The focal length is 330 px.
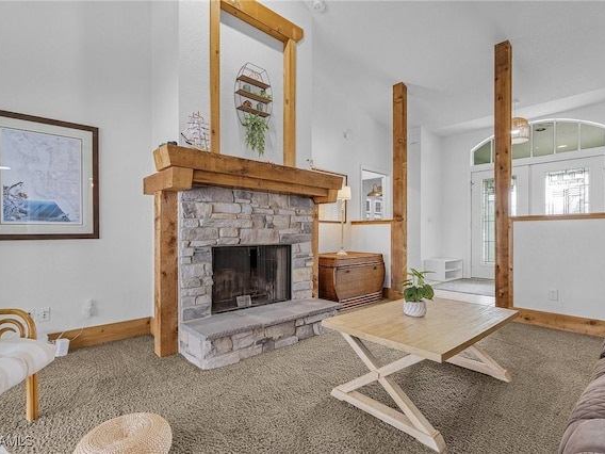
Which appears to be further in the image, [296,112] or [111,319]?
[296,112]

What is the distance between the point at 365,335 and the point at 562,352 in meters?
2.04

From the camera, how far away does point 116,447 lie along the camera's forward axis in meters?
1.26

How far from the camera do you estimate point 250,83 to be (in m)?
3.19

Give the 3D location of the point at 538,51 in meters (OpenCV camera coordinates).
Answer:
(2.74, -2.04, 3.83)

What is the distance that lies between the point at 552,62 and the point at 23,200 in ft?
18.7

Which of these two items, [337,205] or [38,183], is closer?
[38,183]

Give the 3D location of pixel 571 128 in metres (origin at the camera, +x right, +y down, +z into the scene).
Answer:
(4.46, -1.63, 5.46)

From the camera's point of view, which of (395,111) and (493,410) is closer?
(493,410)

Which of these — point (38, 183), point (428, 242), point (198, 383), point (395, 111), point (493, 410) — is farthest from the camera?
point (428, 242)

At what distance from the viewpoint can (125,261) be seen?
118 inches

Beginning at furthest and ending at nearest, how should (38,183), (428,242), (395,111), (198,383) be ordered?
(428,242) > (395,111) > (38,183) > (198,383)

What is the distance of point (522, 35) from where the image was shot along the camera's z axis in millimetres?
3604

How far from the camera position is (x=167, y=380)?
2160mm

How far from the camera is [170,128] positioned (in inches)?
109

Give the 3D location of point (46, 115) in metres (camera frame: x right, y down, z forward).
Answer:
(-2.04, -0.88, 2.59)

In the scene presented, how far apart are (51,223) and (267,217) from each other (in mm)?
1781

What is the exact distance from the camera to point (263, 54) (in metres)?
3.36

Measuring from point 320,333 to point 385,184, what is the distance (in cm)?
372

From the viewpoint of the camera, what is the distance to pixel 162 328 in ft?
8.40

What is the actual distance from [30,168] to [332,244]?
144 inches

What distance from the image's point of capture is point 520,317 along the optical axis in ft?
11.6

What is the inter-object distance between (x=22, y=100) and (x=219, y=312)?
7.43 ft
